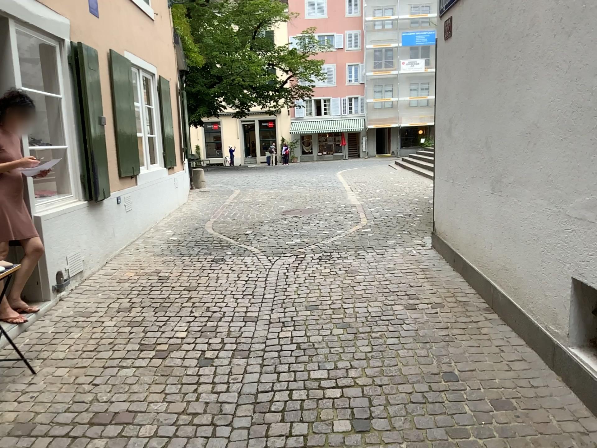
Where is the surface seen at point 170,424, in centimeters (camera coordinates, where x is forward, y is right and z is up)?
(248, -61, -100)

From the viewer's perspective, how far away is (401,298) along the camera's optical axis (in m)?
3.98

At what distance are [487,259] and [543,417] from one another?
1.44 meters

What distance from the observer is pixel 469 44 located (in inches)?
155

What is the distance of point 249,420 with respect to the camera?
2.49m

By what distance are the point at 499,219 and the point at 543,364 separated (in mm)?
988

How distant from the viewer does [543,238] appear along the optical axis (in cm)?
274

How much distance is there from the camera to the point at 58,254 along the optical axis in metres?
4.38

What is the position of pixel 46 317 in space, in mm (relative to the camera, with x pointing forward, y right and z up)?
(3834, -1906, -718)

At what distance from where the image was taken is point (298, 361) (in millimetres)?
3062

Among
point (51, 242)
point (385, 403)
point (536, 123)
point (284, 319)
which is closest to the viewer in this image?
point (385, 403)

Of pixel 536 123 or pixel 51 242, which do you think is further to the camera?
pixel 51 242

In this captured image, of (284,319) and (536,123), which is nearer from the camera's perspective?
(536,123)

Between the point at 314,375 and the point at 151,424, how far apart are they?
93 cm

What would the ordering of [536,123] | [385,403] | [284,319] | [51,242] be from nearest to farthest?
[385,403] → [536,123] → [284,319] → [51,242]

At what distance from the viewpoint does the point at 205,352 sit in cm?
326

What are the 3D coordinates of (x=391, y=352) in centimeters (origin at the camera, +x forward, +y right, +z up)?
(308, 61, -79)

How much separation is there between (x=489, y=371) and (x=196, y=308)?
7.53 feet

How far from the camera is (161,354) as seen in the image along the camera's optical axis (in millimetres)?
3227

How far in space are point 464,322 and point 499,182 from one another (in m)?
0.98

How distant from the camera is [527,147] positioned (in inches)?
114

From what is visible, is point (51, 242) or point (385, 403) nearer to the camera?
point (385, 403)

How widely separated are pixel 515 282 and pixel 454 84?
6.64ft
